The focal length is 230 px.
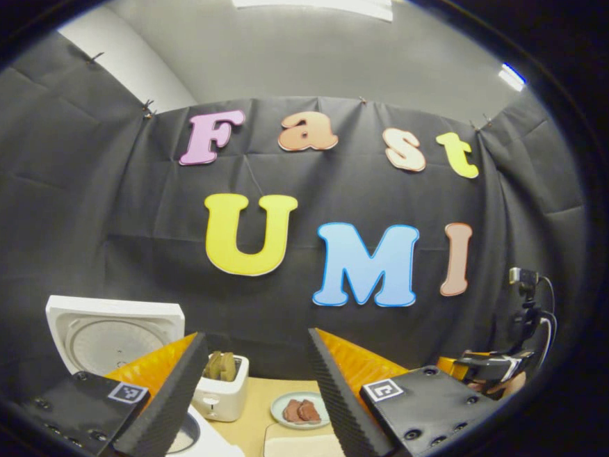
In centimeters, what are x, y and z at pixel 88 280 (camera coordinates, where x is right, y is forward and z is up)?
(-89.0, 57.5, -24.5)

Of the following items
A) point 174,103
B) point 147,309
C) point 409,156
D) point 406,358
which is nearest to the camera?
point 147,309

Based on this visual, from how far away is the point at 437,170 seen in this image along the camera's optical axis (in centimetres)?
83.3

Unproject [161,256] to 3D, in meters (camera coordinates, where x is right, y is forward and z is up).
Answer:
(-0.556, 0.734, -0.122)

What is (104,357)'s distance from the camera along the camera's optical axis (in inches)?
8.06

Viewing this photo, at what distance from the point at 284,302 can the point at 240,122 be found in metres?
0.90

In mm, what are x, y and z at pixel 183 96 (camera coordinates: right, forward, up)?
(-1211, 1784, 1717)

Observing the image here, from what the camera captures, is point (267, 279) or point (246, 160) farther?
point (246, 160)

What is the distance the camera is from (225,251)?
75.4 centimetres

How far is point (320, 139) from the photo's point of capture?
879 mm

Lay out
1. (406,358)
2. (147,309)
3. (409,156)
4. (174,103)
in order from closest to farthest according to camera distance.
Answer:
1. (147,309)
2. (406,358)
3. (409,156)
4. (174,103)

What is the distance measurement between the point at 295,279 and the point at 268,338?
270 millimetres

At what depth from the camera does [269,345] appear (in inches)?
27.67

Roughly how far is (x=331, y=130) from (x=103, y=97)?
1127 mm

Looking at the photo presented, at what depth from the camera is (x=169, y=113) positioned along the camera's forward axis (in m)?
0.92

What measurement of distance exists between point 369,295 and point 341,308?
110 mm

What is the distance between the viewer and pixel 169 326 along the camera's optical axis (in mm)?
309

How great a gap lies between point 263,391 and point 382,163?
3.531 feet

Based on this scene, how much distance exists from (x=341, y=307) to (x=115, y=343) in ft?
2.24

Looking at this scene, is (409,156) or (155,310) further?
(409,156)

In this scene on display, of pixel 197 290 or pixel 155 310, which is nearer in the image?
pixel 155 310

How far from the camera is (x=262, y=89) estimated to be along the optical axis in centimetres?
197.9

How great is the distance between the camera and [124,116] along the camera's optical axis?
73.5 cm
